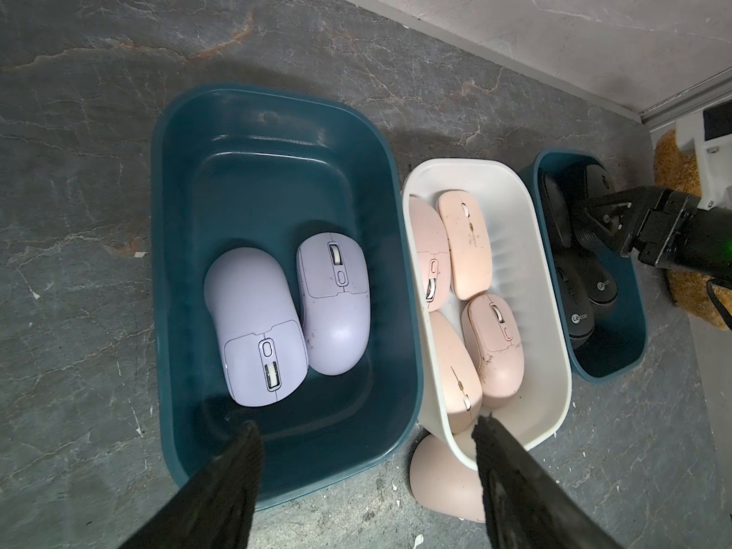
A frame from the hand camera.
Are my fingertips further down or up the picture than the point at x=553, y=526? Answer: Up.
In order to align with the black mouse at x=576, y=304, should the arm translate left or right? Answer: Right.
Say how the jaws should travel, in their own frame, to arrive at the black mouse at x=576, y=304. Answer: Right 0.219 m, then down 0.095 m, then forward 0.215 m.
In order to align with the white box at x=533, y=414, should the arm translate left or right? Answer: Right.
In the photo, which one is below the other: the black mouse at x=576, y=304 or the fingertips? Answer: The fingertips.
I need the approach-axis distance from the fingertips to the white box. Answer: 0.147 m.
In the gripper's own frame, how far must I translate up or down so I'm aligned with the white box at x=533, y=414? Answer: Down 0.170 m.
